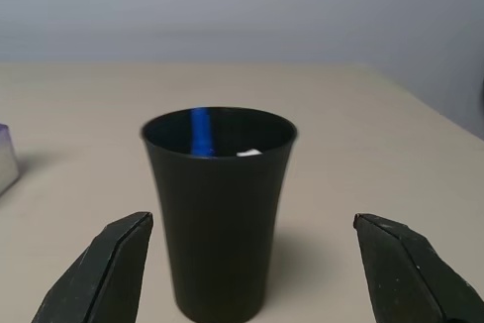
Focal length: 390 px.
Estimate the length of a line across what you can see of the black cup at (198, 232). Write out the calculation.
Actual size ≈ 12.8 cm
Opposite edges: (183, 313), (224, 107)
Size in pixels = sqrt((224 - 183)^2 + (313 - 107)^2) = 210 px
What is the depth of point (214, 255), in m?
0.206
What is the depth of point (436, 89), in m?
1.421
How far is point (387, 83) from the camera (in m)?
0.823
